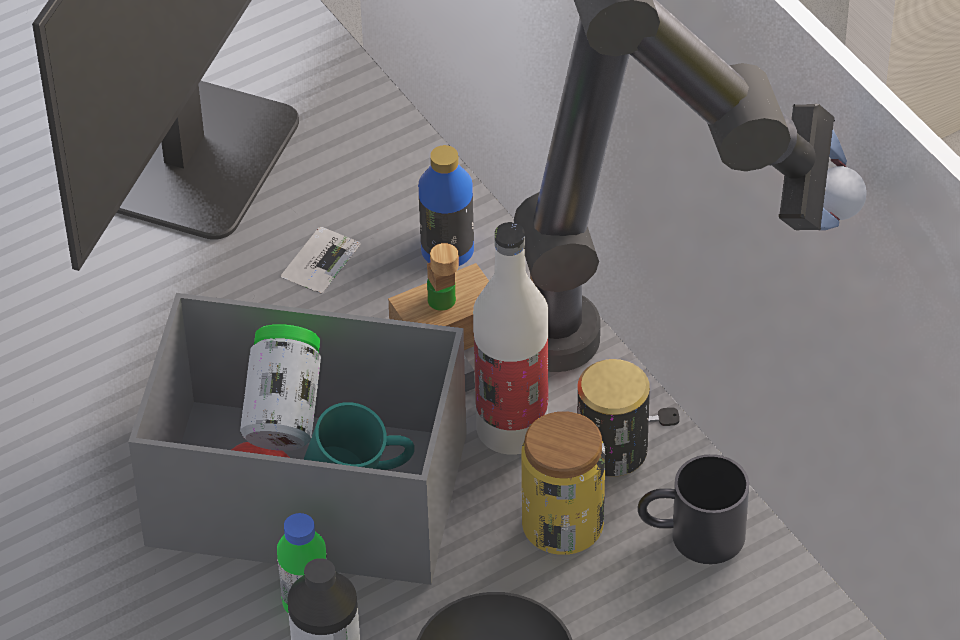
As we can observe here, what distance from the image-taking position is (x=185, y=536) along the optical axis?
333.9cm

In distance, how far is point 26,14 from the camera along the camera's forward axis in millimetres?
3891

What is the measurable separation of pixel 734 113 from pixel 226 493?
0.631 metres

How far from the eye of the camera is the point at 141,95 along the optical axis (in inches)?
137.66

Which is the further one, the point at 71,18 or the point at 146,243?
the point at 146,243

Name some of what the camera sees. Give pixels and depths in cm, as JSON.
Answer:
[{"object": "card", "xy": [320, 260], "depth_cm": 362.1}, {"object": "bottle", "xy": [323, 604], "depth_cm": 316.4}]

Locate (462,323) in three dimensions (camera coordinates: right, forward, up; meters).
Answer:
(-0.019, 3.499, -0.004)

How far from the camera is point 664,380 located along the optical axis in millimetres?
4210

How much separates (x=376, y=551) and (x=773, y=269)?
72.5 cm

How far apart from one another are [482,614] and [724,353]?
837 millimetres

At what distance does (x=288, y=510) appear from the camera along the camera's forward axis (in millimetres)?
3275

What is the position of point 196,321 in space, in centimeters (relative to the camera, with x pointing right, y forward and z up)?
(-29.3, 338.5, -0.2)

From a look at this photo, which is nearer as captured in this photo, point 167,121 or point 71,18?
point 71,18

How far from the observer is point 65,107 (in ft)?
10.865

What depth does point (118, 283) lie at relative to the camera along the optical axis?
3605mm

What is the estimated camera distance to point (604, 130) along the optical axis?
3276 mm

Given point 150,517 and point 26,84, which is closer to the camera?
point 150,517

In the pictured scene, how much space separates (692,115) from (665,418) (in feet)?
1.604
